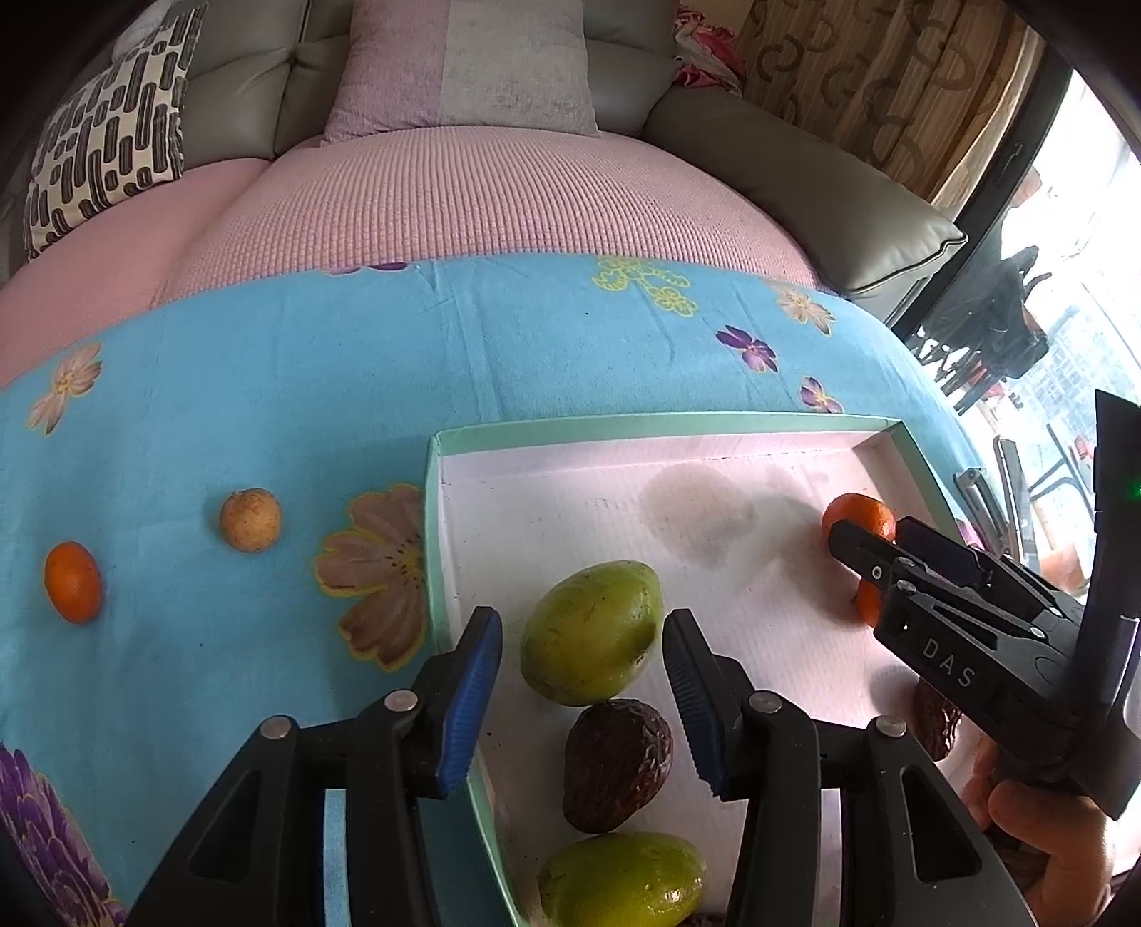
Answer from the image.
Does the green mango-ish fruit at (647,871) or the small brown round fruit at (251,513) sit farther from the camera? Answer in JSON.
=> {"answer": "small brown round fruit"}
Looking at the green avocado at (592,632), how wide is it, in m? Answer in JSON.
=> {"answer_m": 0.034}
